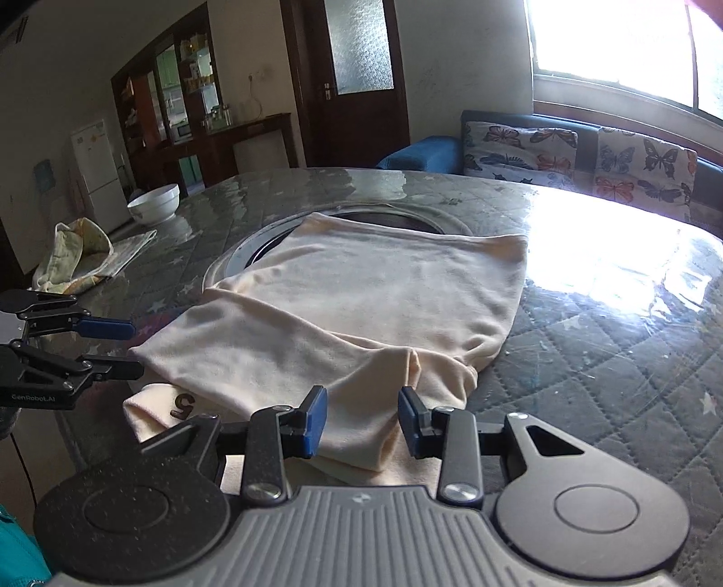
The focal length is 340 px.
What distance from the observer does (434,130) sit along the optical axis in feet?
5.95

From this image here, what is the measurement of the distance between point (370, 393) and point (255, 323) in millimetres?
124

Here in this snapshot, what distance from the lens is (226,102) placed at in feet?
7.65

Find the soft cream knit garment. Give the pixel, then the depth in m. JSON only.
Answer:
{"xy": [361, 312], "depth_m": 0.277}

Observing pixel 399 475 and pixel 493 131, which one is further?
pixel 493 131

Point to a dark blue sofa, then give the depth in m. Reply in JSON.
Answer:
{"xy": [424, 151], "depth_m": 1.366}

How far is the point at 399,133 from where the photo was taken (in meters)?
2.08

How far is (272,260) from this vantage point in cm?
37.9

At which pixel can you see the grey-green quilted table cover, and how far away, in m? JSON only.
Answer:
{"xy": [601, 361], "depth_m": 0.200}

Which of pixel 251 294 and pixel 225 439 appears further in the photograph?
pixel 251 294

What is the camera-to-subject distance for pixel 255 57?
1.97 metres

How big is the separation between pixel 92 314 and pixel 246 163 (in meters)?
2.70

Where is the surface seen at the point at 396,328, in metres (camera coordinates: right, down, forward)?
(0.026, 0.011, 0.253)

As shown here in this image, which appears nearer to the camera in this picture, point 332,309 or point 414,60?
point 332,309

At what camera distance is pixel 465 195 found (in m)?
0.50

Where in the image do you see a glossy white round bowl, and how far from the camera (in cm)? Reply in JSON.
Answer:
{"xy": [153, 210], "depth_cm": 59.0}

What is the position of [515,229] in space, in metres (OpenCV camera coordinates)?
(0.195, -0.108, 0.385)

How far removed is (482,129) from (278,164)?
66.24 inches

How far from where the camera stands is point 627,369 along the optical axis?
189 mm

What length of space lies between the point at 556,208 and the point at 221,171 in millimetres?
2819

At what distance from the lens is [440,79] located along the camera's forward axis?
5.254ft
